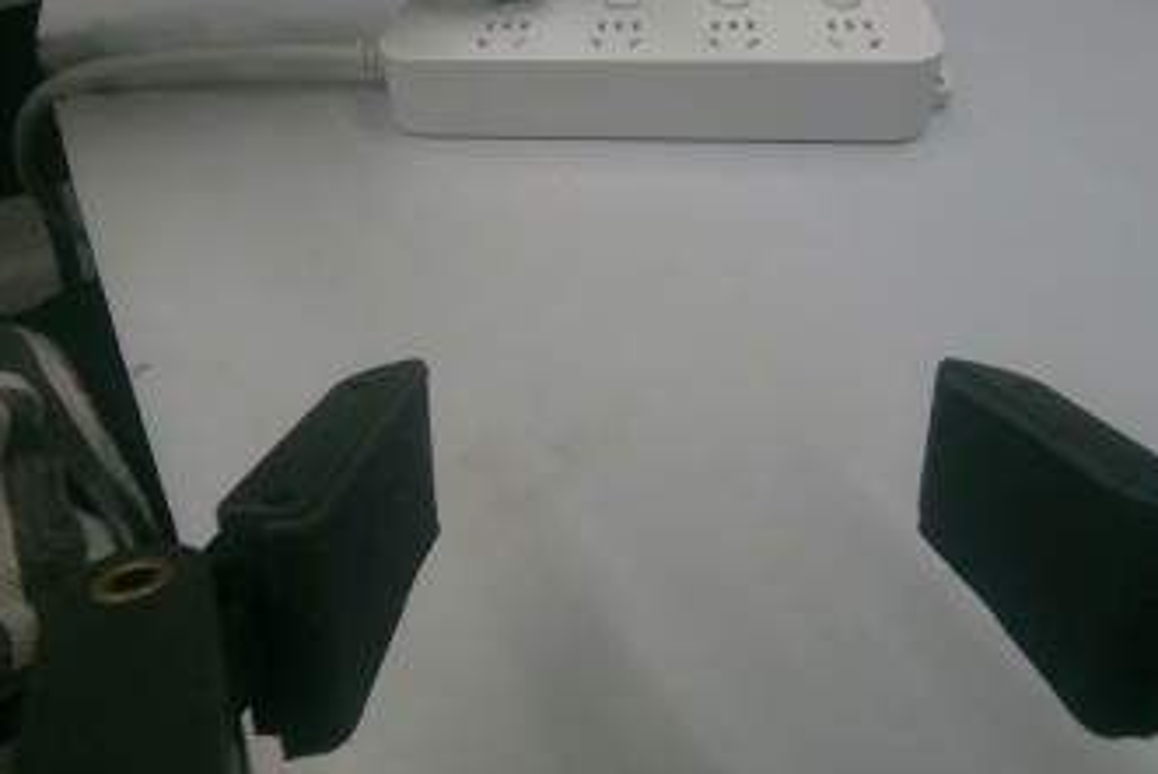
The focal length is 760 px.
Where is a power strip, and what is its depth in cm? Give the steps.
Location: (652, 61)
Endpoints: (379, 61), (939, 61)
Span in pixels = 939 - 379 = 560 px
Real span ≈ 19.2 cm
Distance = focal length * real span / span in pixels = 760 * 19.2 / 560 = 26.1 cm
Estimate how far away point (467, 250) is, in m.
0.241
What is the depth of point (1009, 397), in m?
0.090
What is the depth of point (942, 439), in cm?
10.1
